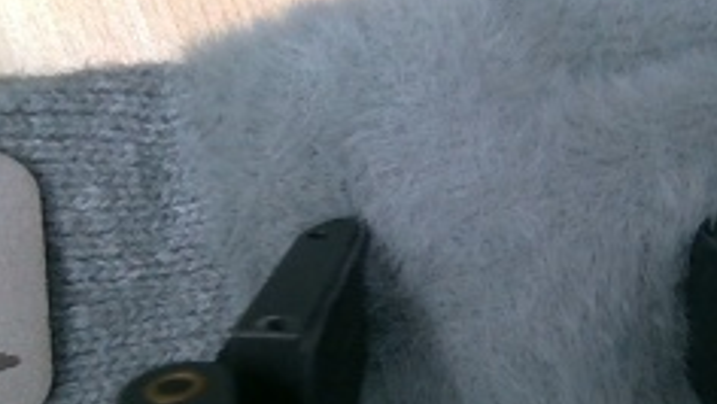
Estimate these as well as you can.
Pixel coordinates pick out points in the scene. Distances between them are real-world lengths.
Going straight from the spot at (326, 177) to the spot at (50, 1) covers 7.5 cm.
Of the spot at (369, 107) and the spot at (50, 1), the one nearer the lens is the spot at (369, 107).
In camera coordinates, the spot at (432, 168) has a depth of 9.4 cm.
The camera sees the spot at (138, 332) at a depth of 11.3 cm.
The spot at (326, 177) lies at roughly 9.7 cm from the camera.
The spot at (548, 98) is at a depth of 9.3 cm.
